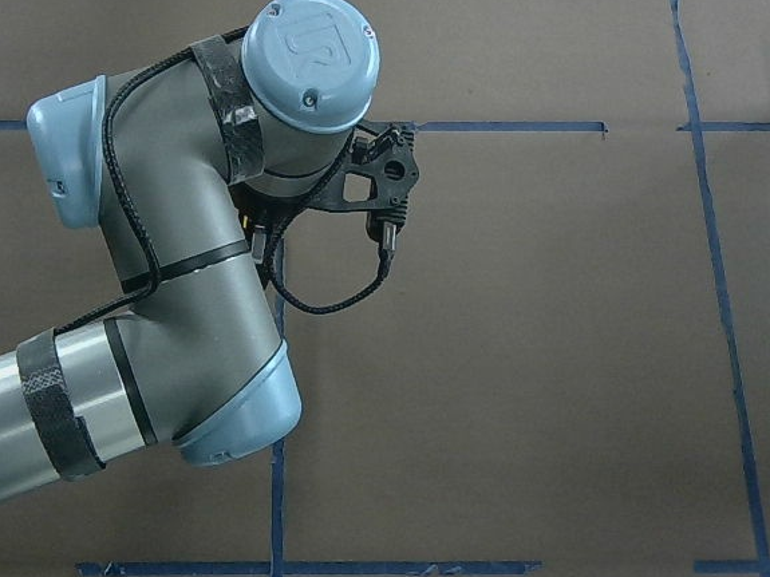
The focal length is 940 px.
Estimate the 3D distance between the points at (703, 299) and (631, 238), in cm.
8.2
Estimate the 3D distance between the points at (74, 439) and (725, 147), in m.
0.69
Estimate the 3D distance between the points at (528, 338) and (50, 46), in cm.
53.8
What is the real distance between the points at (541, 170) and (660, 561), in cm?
35.6
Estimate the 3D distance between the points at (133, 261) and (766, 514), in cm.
59.1
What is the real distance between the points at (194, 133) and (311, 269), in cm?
36.4
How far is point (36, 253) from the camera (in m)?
0.85
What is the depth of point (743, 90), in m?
0.92
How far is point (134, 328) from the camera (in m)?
0.50
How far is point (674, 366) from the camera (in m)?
0.82
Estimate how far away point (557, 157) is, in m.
0.89
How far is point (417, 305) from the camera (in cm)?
83.5
